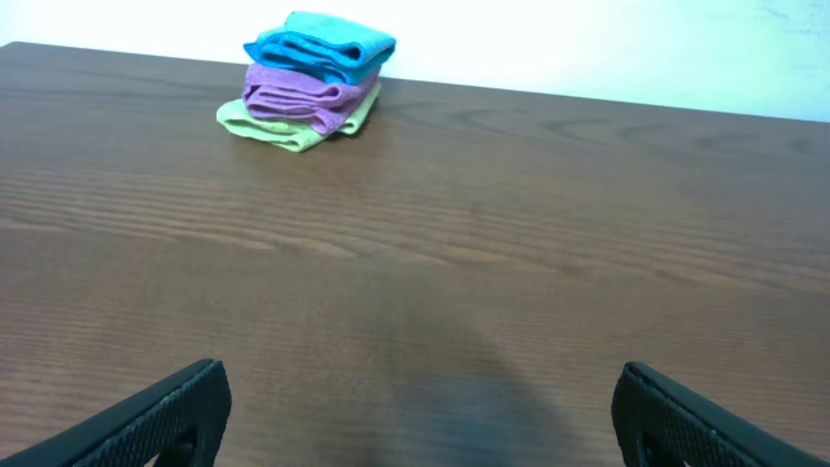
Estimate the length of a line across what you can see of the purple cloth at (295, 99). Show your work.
Physical size ≈ 11.6 cm
Edges: (242, 96), (358, 103)
Apparent size = √((358 − 242)² + (103 − 96)²) = 116 px
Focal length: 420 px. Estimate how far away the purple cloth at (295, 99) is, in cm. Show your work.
Depth = focal length × physical size / apparent size = 420 × 11.6 / 116 = 42.0 cm
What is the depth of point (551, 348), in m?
0.279
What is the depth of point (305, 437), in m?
0.222
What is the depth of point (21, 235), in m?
0.307
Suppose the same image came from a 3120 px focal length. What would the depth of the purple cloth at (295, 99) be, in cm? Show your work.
Depth = focal length × physical size / apparent size = 3120 × 11.6 / 116 = 312.0 cm
